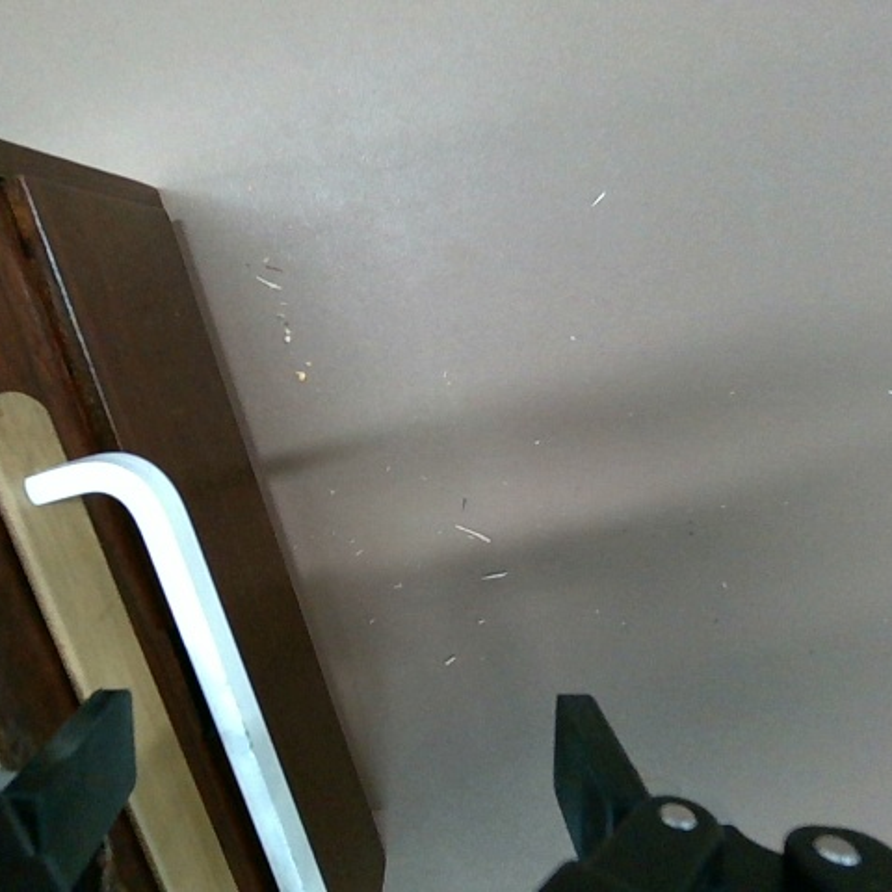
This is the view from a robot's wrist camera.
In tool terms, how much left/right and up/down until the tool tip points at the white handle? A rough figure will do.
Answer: Left 5 cm, up 6 cm
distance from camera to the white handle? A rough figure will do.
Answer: 17 cm
